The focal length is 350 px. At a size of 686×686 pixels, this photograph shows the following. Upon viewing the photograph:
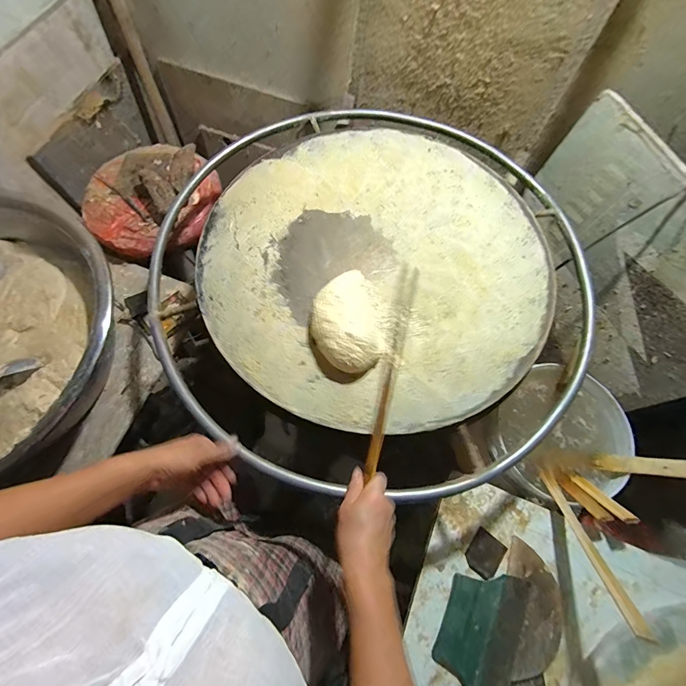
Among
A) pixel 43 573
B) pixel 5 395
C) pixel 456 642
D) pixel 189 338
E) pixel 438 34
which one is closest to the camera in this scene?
pixel 43 573

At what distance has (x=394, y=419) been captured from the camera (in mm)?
525

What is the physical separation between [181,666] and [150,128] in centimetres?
132.1

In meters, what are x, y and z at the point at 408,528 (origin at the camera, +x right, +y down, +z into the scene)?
(0.190, 0.538, 1.009)

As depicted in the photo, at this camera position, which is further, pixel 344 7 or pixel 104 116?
pixel 104 116

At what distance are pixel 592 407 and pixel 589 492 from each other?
0.18 metres

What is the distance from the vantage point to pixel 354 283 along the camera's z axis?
58.6 cm

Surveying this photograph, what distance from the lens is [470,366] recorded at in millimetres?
561

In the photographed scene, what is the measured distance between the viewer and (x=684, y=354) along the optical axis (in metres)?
0.71

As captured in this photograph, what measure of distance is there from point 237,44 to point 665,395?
1363mm

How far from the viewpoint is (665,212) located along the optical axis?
2.208 feet

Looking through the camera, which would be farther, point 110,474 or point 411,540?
point 411,540

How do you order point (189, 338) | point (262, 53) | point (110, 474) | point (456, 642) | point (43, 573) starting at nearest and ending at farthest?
1. point (43, 573)
2. point (110, 474)
3. point (456, 642)
4. point (262, 53)
5. point (189, 338)

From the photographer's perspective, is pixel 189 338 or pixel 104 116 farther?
pixel 189 338

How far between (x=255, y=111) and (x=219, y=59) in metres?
0.16

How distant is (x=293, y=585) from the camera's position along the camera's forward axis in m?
0.50

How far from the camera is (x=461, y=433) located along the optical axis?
54.4cm

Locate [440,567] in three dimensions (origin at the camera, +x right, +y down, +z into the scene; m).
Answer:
(0.174, 0.400, 0.621)

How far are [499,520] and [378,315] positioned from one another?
0.45m

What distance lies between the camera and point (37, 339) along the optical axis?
2.253 ft

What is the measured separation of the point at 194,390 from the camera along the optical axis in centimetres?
138.5

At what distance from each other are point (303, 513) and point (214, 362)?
2.207 ft

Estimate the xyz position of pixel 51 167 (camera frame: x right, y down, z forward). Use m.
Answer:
(-0.750, -0.451, 0.892)
